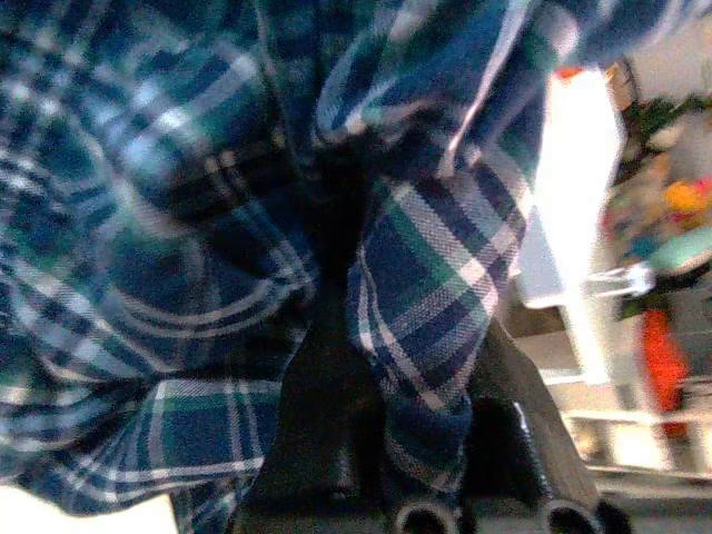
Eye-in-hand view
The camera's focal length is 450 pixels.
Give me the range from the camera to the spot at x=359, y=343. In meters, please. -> Looks like 0.062 m.
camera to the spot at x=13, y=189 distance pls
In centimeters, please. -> I'd say 8.9 cm.
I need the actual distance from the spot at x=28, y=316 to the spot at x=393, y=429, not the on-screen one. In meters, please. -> Roughly 0.072 m in a straight line.
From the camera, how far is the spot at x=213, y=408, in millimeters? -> Close to 83 mm.
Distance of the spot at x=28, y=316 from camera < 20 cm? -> Yes.
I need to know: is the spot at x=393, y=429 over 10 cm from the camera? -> No.
